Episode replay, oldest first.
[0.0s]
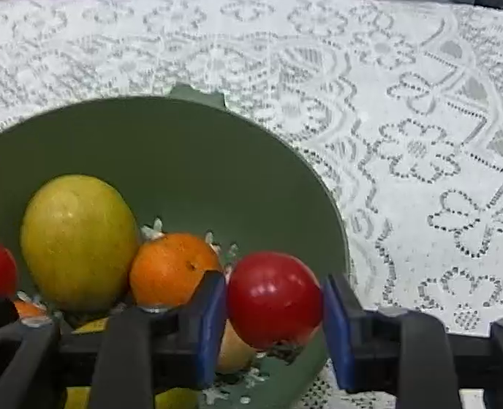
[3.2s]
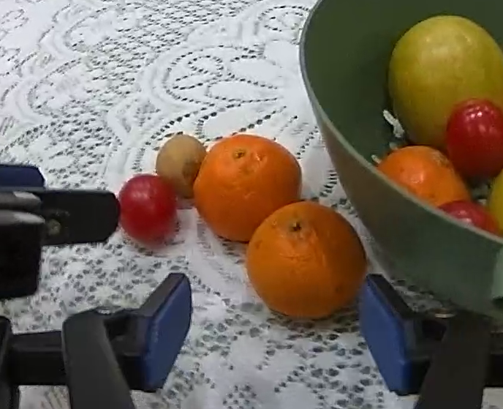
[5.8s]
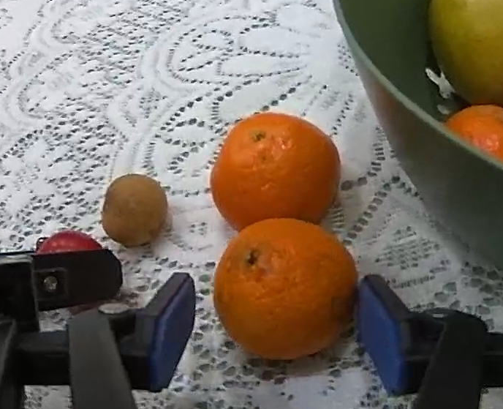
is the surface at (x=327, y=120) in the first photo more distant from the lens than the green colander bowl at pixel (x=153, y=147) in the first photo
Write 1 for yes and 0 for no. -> 1
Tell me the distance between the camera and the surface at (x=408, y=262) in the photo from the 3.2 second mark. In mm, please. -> 173 mm
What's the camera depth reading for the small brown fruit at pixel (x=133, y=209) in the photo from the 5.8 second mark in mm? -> 205 mm
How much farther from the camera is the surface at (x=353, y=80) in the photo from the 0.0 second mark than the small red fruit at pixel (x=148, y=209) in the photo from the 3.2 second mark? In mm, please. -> 199 mm
